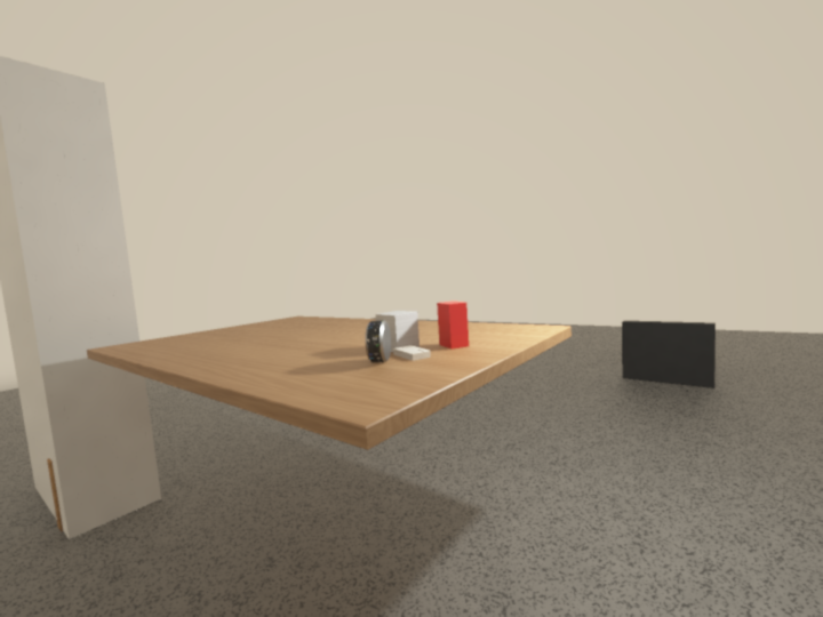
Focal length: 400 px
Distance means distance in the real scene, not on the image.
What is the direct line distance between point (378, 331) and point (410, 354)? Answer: 8.8 centimeters
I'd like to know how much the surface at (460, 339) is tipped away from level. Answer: 90 deg
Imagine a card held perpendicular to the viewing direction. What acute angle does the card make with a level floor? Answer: 84 deg
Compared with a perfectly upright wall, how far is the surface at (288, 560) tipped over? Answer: 90 deg
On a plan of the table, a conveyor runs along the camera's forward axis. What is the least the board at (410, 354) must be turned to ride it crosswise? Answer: 59 deg
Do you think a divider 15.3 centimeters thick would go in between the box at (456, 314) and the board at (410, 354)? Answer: Nope
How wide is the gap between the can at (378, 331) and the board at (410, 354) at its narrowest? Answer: 2.1 centimeters
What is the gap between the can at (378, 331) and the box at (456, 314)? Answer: 13.6 centimeters
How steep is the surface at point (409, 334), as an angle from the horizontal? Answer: 90 deg
